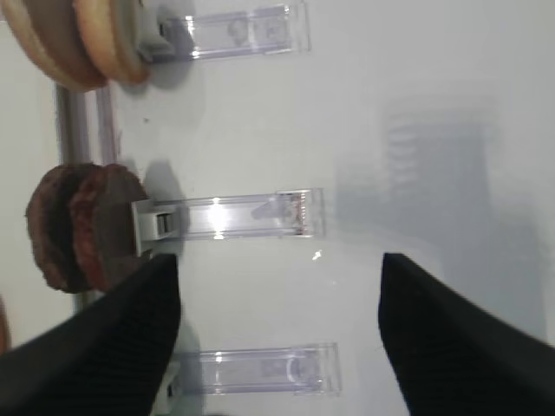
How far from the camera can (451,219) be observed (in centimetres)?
32.6

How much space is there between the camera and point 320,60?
33.2 cm

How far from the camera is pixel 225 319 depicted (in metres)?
0.346

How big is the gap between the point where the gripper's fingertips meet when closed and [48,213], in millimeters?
204

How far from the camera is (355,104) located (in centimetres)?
33.0

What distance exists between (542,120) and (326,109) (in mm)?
159

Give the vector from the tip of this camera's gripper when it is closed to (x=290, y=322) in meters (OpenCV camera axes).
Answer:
(0.009, 0.078, 0.219)

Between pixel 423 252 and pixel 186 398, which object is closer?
pixel 423 252

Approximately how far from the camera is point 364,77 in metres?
0.329

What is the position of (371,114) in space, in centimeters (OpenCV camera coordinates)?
(7.1, -6.2, 32.9)

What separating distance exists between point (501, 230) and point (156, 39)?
29.5 centimetres

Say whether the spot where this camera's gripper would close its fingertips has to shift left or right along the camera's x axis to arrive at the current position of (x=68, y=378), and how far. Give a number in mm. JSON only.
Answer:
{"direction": "left", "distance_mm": 30}

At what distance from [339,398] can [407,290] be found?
0.279 metres

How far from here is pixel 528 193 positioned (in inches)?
12.60

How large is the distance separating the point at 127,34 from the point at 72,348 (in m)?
0.257

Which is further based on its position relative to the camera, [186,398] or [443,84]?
[186,398]

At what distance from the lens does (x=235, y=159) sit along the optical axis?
1.120 ft

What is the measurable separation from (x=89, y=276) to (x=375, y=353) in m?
0.219

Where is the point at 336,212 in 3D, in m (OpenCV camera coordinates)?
(0.045, 0.015, 0.335)

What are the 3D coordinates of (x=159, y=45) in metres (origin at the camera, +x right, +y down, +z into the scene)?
(-0.092, -0.114, 0.325)

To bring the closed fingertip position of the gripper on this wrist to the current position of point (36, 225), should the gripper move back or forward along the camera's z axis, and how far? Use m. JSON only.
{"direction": "forward", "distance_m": 0.140}

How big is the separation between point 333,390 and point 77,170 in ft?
0.836

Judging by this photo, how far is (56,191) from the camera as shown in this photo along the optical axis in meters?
0.274

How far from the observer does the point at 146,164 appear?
34.9 cm
